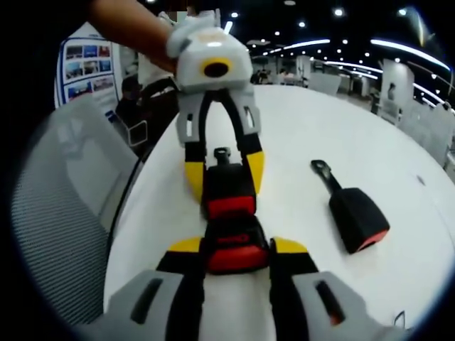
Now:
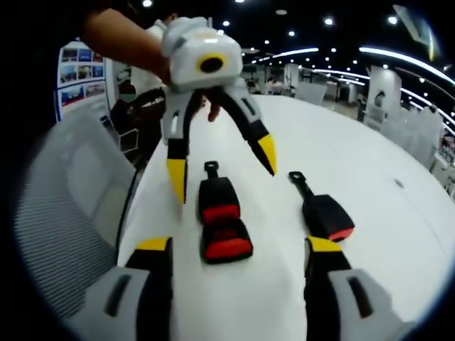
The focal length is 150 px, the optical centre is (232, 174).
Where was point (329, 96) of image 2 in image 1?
[342, 89]
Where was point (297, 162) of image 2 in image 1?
[317, 151]
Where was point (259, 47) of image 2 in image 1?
[270, 39]
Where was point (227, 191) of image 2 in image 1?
[239, 181]
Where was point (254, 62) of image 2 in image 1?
[265, 53]
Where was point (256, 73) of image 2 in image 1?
[267, 65]
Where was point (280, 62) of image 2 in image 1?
[291, 53]
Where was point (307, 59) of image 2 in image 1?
[319, 51]
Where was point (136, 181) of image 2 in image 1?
[138, 168]
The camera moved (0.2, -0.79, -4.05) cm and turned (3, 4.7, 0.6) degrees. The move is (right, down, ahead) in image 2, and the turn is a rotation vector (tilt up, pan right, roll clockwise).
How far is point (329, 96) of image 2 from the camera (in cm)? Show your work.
Same point in image 1: (342, 89)
Lens distortion: too large to triangulate
Estimated depth: about 415.1 cm
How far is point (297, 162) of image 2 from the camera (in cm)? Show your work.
Same point in image 1: (317, 151)
Lens distortion: too large to triangulate
Estimated depth: about 30.3 cm
